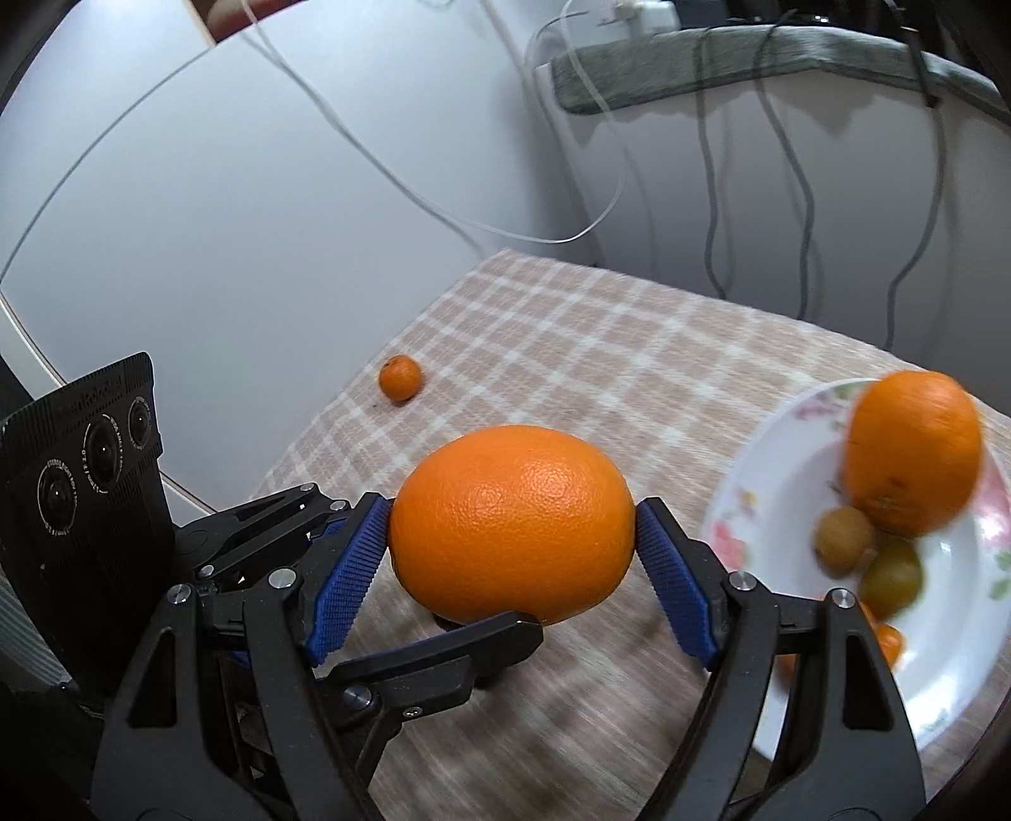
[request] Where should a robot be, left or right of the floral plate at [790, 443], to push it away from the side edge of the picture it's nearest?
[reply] right
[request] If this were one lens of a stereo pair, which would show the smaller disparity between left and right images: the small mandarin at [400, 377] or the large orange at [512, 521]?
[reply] the small mandarin
